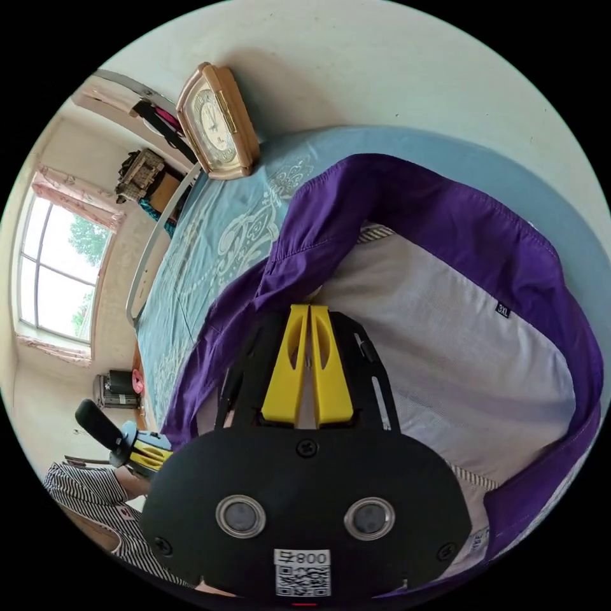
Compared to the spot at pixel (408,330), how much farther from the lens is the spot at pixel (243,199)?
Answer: 18.5 centimeters
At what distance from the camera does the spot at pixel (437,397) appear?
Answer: 9.8 centimeters
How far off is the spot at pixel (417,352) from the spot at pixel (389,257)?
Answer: 8.4 centimeters
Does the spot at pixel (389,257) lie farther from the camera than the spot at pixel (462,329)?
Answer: Yes
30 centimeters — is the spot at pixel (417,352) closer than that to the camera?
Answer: Yes
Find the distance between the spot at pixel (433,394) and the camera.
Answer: 10.0 centimeters
